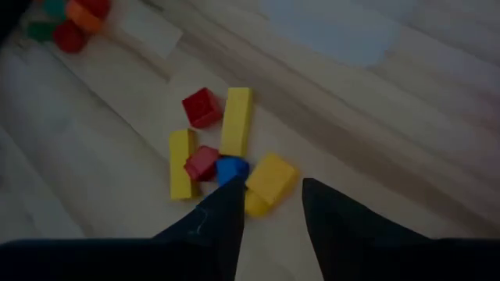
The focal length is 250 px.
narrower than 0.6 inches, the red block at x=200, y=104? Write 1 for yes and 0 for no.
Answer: 0
